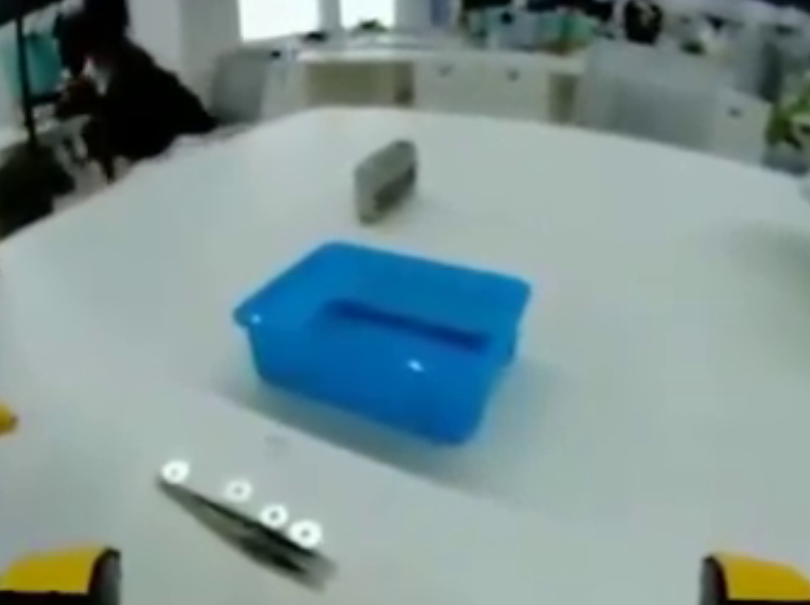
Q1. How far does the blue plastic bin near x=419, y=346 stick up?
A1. ~54 millimetres

